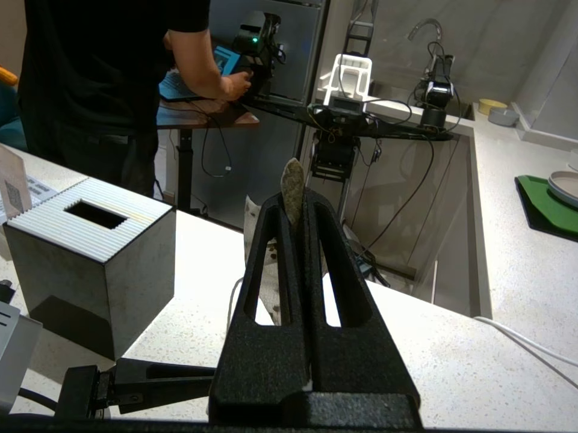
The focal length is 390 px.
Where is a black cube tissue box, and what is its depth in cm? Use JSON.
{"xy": [92, 238], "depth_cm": 41.4}
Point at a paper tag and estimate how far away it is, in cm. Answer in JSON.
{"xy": [6, 161], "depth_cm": 56.1}
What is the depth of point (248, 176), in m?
1.828
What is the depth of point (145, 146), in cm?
103.8
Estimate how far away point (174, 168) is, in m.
1.680
